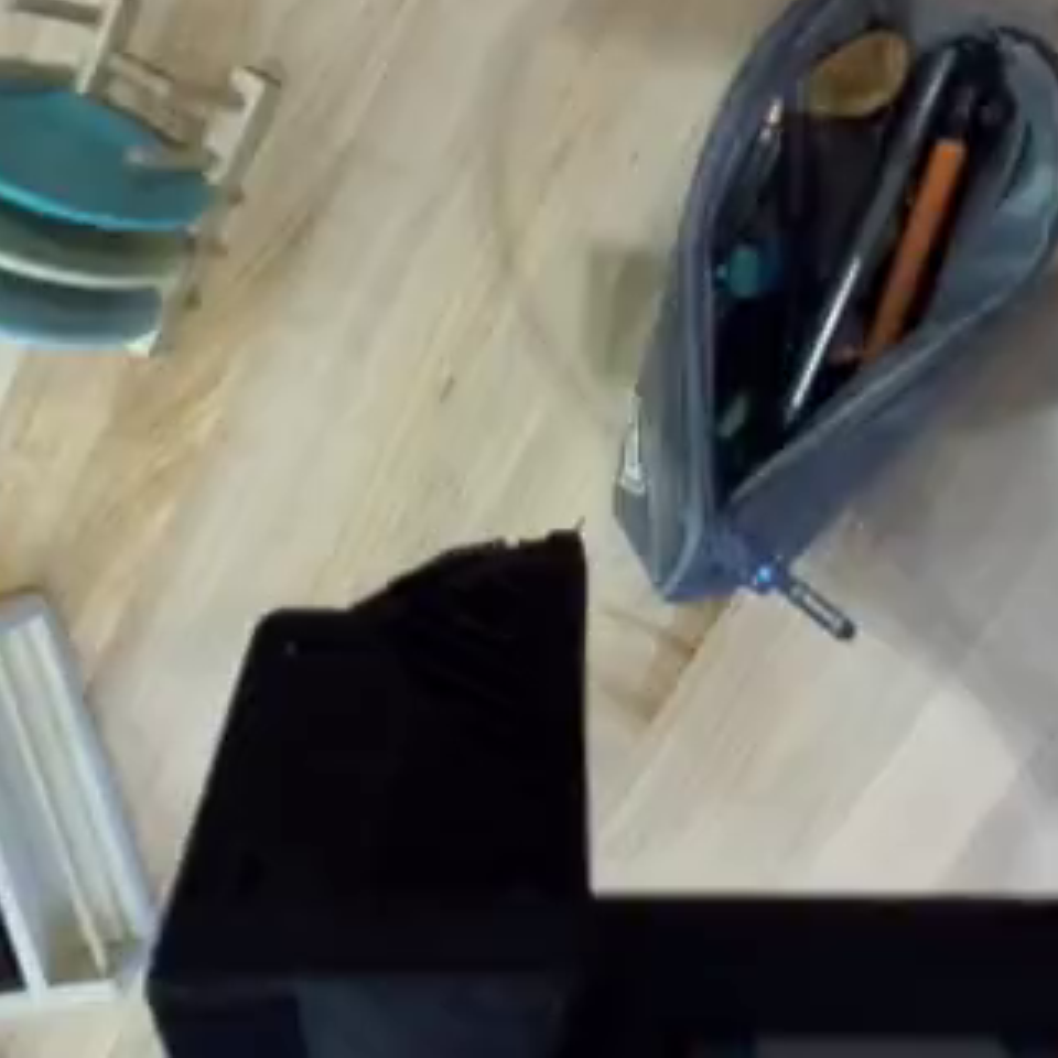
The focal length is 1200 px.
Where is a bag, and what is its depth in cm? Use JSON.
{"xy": [719, 527], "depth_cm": 39.9}
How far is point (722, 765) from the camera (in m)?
0.515
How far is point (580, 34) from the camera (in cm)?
46.2
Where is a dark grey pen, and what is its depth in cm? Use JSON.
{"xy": [917, 114], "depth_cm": 41.3}
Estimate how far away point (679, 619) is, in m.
0.505
